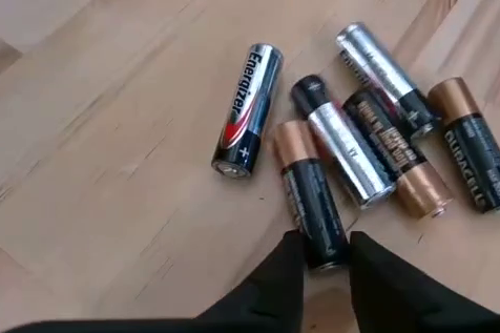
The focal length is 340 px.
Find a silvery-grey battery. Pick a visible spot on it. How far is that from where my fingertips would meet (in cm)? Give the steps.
Where the fingertips would meet: pixel (330, 246), depth ≈ 10.9 cm
Silvery-grey battery: pixel (367, 182), depth ≈ 10.0 cm
Ahead = object depth - fingertip depth = 10.0 - 10.9 = -0.9 cm
Right of the fingertips ≈ 1.0 cm
Down from the fingertips ≈ -2.0 cm
Distance = √(ahead² + right² + down²) = √((-0.9)² + 1.0² + (-2.0)²) = 2.4 cm
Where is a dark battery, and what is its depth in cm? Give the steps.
Location: (313, 208)
Edges: (285, 122), (332, 267)
Apparent size = √((332 - 285)² + (267 - 122)²) = 152 px
Real size ≈ 4.6 cm
Distance = focal length · real size / apparent size = 340 · 4.6 / 152 = 10.3 cm
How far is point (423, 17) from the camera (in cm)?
13.3
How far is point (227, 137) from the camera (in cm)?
10.4
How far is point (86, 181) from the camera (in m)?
0.108
